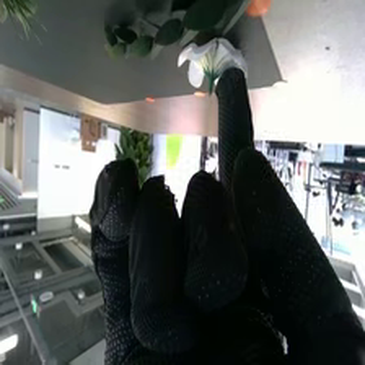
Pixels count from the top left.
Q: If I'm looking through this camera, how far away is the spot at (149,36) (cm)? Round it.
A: ~13 cm
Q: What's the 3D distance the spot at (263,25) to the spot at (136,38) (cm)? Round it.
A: ~9 cm
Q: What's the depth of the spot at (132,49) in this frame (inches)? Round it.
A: ~5 in
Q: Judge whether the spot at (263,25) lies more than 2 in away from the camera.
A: yep
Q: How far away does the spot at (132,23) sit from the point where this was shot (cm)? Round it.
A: ~13 cm
